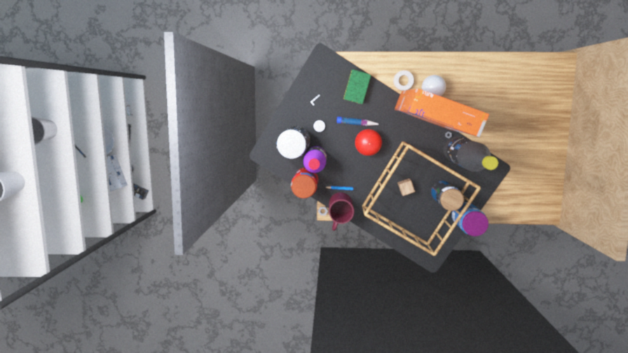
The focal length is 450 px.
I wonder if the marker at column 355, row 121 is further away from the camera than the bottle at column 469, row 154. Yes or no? Yes
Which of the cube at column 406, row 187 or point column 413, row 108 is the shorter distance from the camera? Point column 413, row 108
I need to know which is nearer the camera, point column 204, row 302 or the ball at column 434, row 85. The ball at column 434, row 85
